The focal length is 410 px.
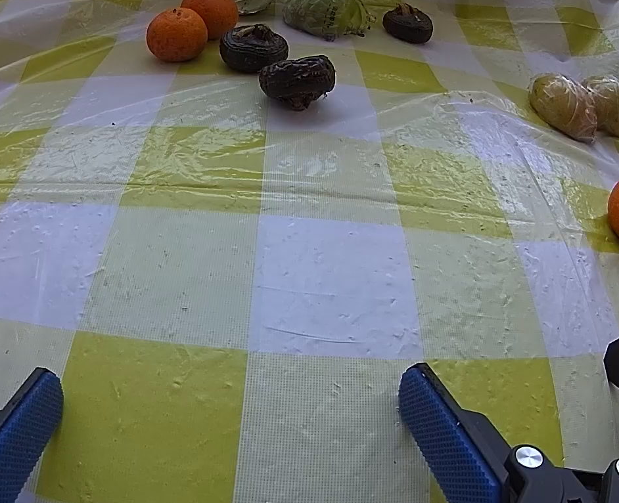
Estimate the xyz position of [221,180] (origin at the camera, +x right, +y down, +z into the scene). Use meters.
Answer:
(-0.036, -0.030, 0.163)

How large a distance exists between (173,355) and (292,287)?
0.045m

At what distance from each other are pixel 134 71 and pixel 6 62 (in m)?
0.106

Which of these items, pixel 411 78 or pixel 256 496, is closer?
pixel 256 496

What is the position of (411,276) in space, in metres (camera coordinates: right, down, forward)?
(0.038, 0.009, 0.147)

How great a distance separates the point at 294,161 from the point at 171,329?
9.4cm

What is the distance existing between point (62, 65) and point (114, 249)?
17.9cm

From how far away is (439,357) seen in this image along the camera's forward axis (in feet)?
0.420

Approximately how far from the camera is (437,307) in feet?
0.460

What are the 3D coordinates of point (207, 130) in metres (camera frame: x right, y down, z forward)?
(-0.047, -0.058, 0.184)

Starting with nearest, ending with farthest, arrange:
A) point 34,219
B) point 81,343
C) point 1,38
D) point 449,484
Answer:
point 449,484 → point 81,343 → point 34,219 → point 1,38

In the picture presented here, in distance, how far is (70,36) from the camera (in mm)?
232

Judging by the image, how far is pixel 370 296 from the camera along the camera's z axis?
139mm

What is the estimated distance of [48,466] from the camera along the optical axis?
0.086 metres

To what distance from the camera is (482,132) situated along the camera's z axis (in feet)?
0.722

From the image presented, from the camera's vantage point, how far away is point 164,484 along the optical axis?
0.299ft

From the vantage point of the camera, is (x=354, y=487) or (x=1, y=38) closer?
(x=354, y=487)

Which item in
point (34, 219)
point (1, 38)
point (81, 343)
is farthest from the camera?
point (1, 38)

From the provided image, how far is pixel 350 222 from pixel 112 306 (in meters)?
0.093

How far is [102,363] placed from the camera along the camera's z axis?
0.356 ft

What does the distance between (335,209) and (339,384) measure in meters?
0.071

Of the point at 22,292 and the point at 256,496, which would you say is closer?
the point at 256,496

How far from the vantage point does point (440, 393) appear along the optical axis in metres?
0.097
